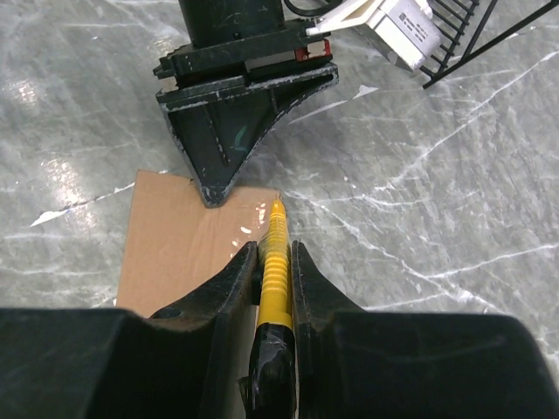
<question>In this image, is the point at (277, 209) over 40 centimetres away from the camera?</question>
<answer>No</answer>
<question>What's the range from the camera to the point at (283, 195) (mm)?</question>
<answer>About 314 millimetres</answer>
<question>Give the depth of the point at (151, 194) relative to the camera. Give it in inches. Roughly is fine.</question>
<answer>About 9 inches</answer>
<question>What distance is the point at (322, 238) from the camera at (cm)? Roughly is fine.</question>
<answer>About 32 centimetres</answer>
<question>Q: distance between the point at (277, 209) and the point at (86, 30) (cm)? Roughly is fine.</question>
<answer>About 24 centimetres</answer>
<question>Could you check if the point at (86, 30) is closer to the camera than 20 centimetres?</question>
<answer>No</answer>
